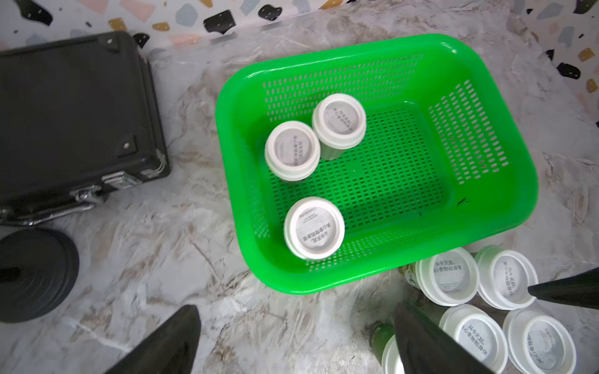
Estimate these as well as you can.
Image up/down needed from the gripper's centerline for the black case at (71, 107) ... Up
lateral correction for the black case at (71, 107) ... Left
